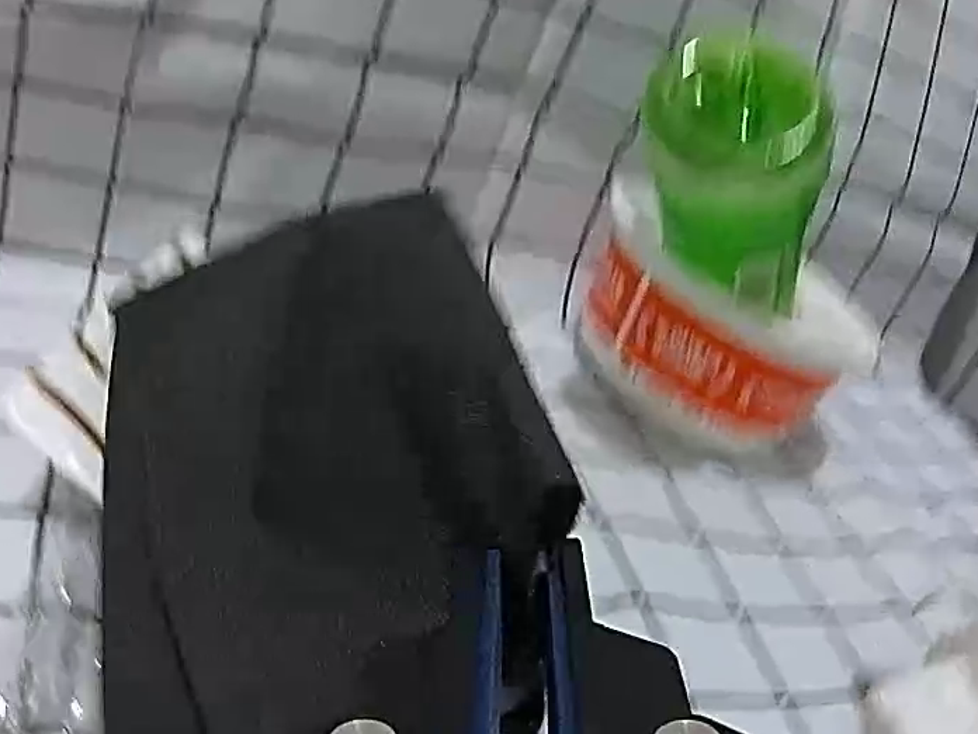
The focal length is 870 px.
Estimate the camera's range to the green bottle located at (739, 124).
The camera is separated from the green bottle located at (739, 124) by 26.9 centimeters.
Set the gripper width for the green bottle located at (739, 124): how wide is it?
Width-wise, the green bottle located at (739, 124) comes in at 6.0 centimeters.
